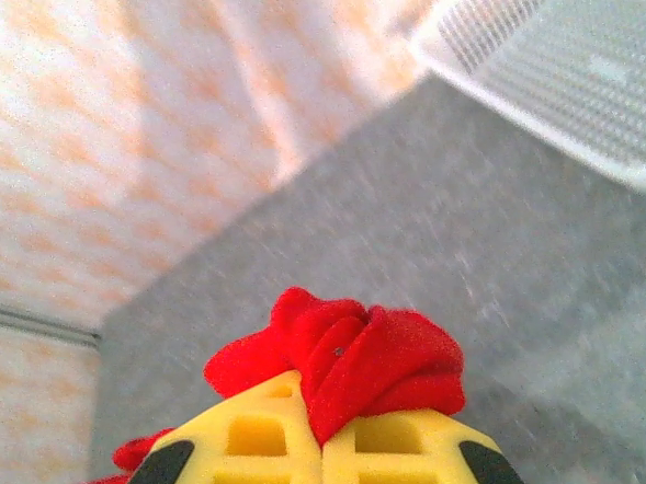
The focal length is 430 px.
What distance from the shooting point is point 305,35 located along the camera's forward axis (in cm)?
56.0

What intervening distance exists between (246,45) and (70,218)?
0.422 m

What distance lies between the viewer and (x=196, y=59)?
21.85 inches

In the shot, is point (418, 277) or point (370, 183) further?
point (370, 183)

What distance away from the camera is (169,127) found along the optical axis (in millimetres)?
624

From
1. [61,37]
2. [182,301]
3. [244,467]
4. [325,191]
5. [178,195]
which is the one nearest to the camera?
[244,467]

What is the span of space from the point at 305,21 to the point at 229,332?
18.30 inches

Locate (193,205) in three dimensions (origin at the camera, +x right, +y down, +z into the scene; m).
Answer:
(-0.226, -0.065, 0.750)

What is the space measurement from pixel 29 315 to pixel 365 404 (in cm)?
101.3

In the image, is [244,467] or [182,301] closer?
[244,467]

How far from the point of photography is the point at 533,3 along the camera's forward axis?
0.544 m

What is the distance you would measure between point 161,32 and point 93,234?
1.305 feet

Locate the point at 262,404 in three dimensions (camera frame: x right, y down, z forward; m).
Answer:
(-0.011, 0.029, 0.076)

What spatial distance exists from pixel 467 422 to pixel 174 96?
1.773 feet

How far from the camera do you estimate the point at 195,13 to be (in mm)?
513

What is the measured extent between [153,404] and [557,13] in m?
0.835

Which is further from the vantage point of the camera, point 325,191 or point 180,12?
point 325,191

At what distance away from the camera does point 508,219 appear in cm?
47.4

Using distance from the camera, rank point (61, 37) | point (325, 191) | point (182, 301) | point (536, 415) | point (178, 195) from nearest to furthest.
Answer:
point (536, 415)
point (61, 37)
point (325, 191)
point (178, 195)
point (182, 301)

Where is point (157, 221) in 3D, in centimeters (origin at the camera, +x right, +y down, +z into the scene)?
(-29.5, -3.6, 76.2)

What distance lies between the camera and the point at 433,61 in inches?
19.27

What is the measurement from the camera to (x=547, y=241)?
1.439ft

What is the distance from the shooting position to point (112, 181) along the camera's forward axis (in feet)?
2.217
